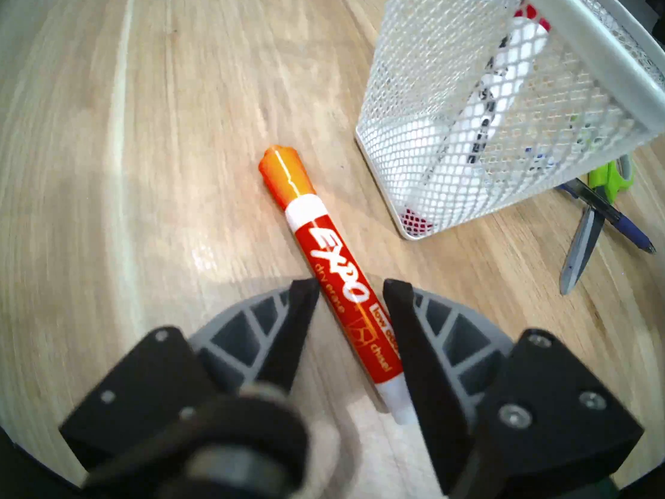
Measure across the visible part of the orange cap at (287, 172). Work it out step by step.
True span ≈ 1.8 cm
Edges: (265, 184), (303, 165)
Span in pixels = √((303 - 265)² + (184 - 165)²) = 42 px
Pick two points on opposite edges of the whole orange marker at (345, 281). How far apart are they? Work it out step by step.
True span ≈ 1.7 cm
Edges: (324, 293), (362, 273)
Span in pixels = √((362 - 324)² + (293 - 273)²) = 43 px
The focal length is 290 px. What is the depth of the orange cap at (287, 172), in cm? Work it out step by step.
Depth = focal length · true span / span in pixels = 290 · 1.8 / 42 = 12.4 cm
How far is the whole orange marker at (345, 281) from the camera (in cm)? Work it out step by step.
Depth = focal length · true span / span in pixels = 290 · 1.7 / 43 = 11.5 cm
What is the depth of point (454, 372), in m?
0.065
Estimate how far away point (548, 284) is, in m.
0.155
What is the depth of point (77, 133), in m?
0.115
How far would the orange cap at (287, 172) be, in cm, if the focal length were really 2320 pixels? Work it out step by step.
Depth = focal length · true span / span in pixels = 2320 · 1.8 / 42 = 99.4 cm
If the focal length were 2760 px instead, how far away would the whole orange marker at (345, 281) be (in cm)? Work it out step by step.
Depth = focal length · true span / span in pixels = 2760 · 1.7 / 43 = 109.1 cm
